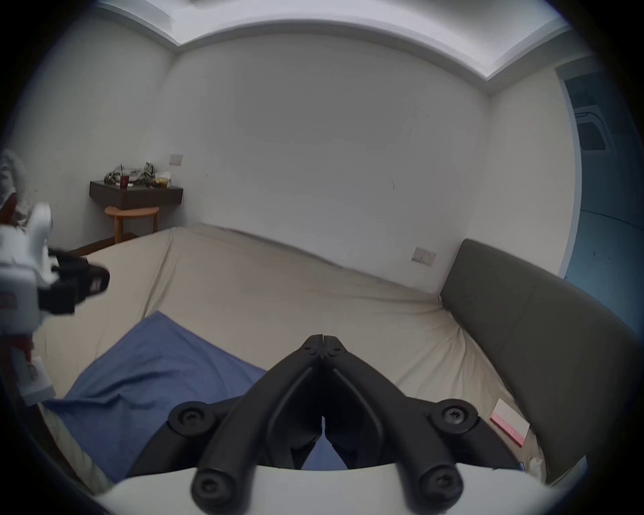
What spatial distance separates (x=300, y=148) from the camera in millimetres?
1151

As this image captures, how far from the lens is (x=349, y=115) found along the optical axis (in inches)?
41.44

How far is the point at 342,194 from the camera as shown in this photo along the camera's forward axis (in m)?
1.214

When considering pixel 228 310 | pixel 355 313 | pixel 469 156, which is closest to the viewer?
pixel 228 310

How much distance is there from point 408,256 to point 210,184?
5.251 ft

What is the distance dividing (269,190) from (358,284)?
87.0cm

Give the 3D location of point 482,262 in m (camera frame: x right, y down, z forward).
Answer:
(0.981, 0.025, 0.894)

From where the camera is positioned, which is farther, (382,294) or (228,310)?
(382,294)

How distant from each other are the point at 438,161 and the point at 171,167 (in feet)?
7.218

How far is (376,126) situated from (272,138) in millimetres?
721

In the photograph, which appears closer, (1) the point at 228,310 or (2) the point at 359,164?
(1) the point at 228,310

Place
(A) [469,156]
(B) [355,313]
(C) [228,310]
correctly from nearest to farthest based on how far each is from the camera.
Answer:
(C) [228,310] < (B) [355,313] < (A) [469,156]

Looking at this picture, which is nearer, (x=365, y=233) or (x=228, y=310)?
(x=228, y=310)

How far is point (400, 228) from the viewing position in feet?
4.047

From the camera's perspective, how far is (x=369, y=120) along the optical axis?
3.436 feet

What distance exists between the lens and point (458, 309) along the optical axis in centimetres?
100.0

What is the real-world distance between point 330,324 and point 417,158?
118.7 centimetres

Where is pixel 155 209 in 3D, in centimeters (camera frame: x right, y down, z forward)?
(-118.6, -34.7, 99.9)

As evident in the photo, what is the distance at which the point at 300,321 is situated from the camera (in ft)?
2.109

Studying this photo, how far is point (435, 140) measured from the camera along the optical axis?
3.355 feet

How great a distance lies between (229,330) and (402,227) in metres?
1.185

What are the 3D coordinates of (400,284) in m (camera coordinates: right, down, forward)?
(0.585, 0.197, 1.325)

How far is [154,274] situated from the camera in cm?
57.2
